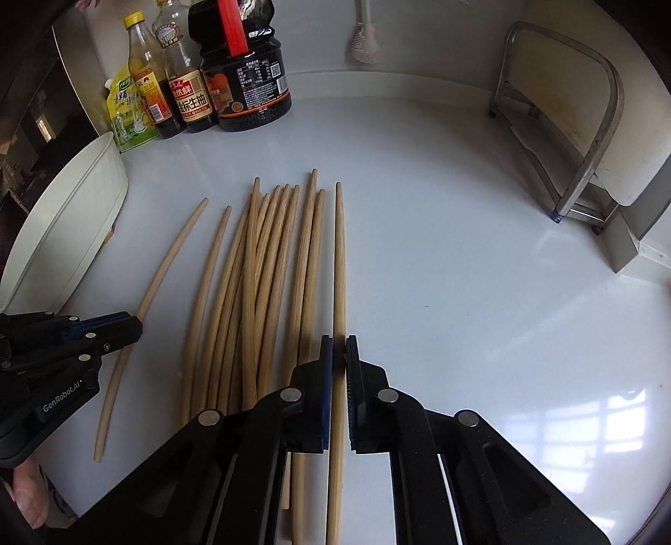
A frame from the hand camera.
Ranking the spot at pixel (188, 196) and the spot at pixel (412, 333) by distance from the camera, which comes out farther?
the spot at pixel (188, 196)
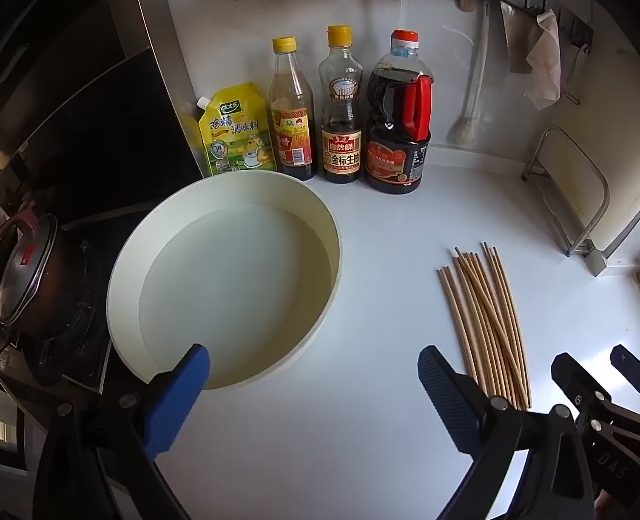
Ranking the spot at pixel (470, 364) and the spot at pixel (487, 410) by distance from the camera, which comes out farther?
the spot at pixel (470, 364)
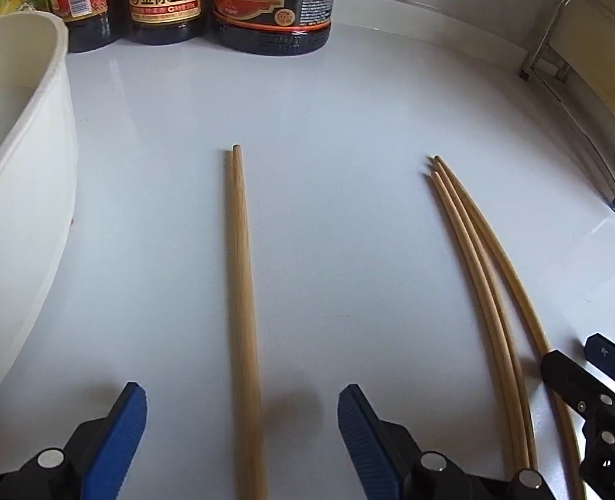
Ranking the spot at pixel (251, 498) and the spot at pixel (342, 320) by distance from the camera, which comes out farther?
the spot at pixel (342, 320)
